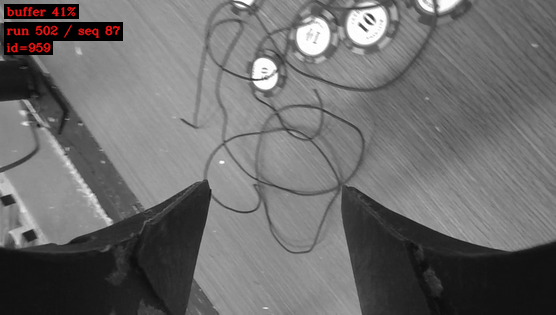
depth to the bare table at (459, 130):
7.3 inches.
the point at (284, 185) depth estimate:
10.7 inches.
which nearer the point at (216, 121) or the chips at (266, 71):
The chips at (266, 71).
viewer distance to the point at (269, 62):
9.4 inches.
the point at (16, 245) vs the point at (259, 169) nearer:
The point at (259, 169).
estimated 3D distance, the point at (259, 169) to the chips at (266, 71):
3.7 inches.
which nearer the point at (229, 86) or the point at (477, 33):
The point at (477, 33).
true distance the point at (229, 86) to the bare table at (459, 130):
7.7 inches.
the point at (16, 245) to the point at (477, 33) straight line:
42.1 inches.
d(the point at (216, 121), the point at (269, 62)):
3.6 inches.
